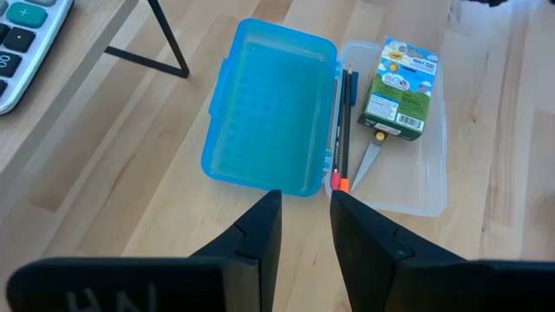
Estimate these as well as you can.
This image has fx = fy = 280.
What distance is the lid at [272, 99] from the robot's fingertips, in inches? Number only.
11
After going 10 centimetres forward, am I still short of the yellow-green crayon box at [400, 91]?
Yes
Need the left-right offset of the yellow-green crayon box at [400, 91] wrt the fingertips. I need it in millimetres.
134 right
